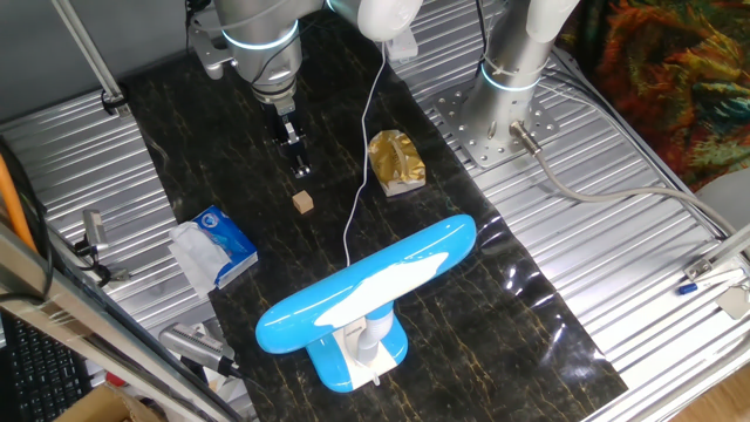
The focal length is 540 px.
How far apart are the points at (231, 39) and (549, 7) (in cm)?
52.7
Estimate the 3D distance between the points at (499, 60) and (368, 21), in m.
0.484
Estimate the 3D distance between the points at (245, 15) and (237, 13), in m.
0.010
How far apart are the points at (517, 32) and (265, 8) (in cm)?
51.5
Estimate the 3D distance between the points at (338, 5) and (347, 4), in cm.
2.0
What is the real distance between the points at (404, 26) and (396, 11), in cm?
3.8
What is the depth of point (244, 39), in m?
0.684
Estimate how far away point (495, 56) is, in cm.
105.2
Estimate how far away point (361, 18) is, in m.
0.639
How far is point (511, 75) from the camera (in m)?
1.060
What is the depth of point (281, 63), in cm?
73.3
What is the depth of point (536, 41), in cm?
97.8
